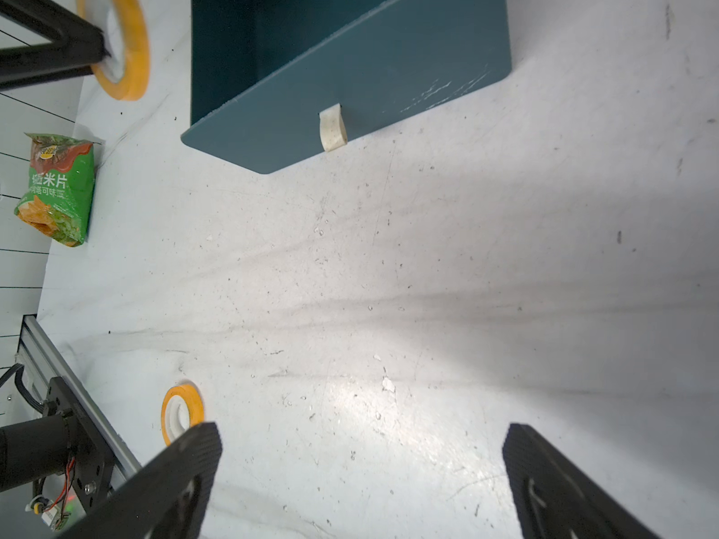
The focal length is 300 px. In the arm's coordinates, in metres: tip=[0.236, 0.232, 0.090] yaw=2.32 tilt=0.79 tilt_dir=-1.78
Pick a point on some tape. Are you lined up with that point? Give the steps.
Tape: at (181, 404)
Where the gripper would land if lowered vertically: (438, 391)
Offset right in the image ~ -0.239 m
Offset up in the image ~ -0.038 m
Image right, in the arm's axes = (cos(yaw), sin(yaw)) = (cos(2.32), sin(2.32)) = (-0.681, 0.732)
Image up, in the arm's axes = (-sin(yaw), cos(yaw)) = (-0.732, -0.681)
Move = offset right * image right + offset up * image up = -0.239 * (-0.681, 0.732) + (-0.038) * (-0.732, -0.681) = (0.191, -0.149) m
Target = tip + move = (0.236, 0.232) + (0.191, -0.149) = (0.427, 0.083) m
Distance to move = sqrt(0.191**2 + (-0.149)**2) = 0.242 m
Lined up (within 0.02 m)? 0.242 >= 0.02, so no
